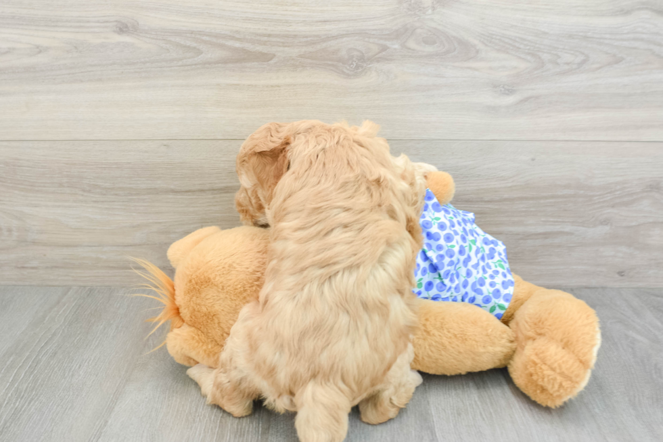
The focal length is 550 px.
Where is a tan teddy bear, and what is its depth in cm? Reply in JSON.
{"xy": [438, 341], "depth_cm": 55.7}
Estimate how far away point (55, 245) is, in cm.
72.7
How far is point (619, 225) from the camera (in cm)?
71.3
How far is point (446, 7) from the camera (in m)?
0.61
